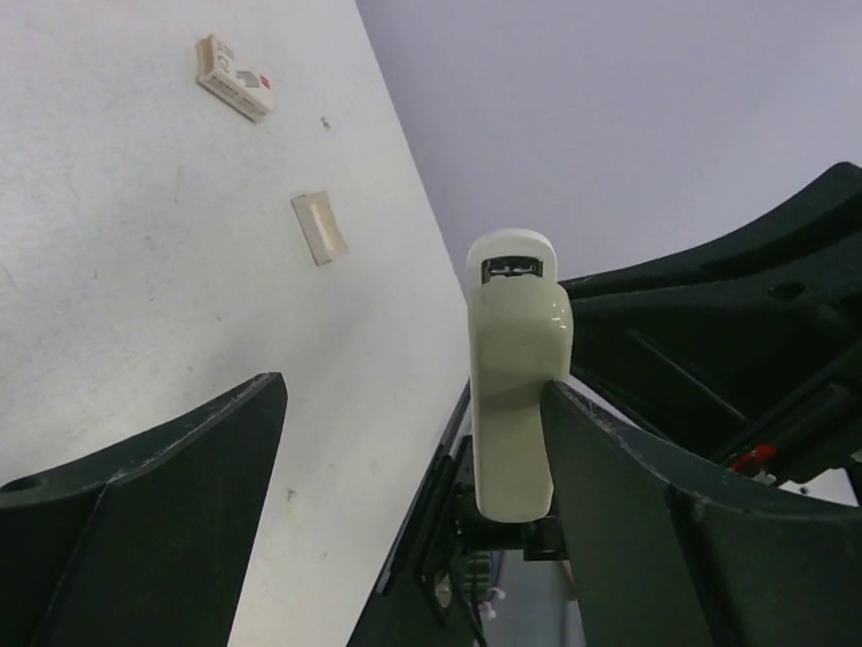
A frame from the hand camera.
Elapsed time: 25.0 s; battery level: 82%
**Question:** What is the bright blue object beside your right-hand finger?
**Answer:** The object beside my right-hand finger isn't bright blue; it is a pale cream or off-white colour.

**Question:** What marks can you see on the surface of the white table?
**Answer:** The tabletop has small brownish specks and faint scuffs scattered over it.

**Question:** tool tip to the point at pixel (512,391), distance please
Give it in centimeters. Roughly is fine.
**Answer:** About 3 centimeters.

**Question:** Does reaching the box at pixel (236,78) mean moving the hand left or right?
**Answer:** Left.

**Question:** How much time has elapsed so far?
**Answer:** 25.0 seconds have elapsed so far.

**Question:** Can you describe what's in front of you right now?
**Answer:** I'm looking at a scuffed white table with a small printed box and a flat beige rectangular piece lying on it. My two dark fingers are in the foreground, with a pale, rounded, elongated object next to the right one. Beyond the table edge there is a plain greyish-lilac area and some dark equipment.

**Question:** How far does the hand need to go straight ahead to be even with the box at pixel (236,78) (centimeters)? Roughly is fine.
**Answer:** About 25 centimeters.

